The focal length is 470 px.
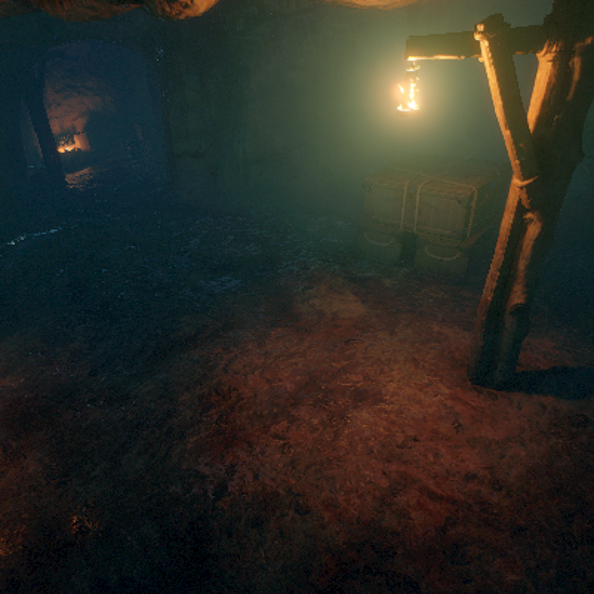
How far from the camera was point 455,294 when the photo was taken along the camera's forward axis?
9.16 m

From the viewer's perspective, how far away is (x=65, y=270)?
10.5 m

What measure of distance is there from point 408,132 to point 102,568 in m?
12.0

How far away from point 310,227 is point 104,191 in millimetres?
8265

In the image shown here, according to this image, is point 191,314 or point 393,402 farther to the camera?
point 191,314

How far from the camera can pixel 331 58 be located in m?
12.4

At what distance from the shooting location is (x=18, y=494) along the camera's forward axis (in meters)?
5.06

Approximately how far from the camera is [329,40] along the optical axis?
1190 cm

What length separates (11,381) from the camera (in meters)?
6.92

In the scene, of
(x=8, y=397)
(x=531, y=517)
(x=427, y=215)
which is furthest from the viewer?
(x=427, y=215)

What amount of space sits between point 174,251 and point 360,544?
331 inches

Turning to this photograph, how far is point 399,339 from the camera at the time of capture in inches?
308

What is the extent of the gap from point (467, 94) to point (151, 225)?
8.49m

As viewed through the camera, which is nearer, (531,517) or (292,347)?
(531,517)

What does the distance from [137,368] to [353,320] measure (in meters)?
3.75

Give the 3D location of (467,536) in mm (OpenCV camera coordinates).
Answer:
(1670, 2429, 4877)

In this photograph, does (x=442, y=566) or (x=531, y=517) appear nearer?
(x=442, y=566)

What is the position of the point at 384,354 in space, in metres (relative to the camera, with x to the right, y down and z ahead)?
(1.27, 0.92, 7.45)

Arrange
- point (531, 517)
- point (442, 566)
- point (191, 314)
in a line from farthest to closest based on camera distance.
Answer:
point (191, 314) → point (531, 517) → point (442, 566)

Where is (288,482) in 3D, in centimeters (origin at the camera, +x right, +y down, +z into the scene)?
(-13, 214, 533)

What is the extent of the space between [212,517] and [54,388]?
353cm

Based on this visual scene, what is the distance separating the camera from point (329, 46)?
12.0 m

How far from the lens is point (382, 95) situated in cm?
1309
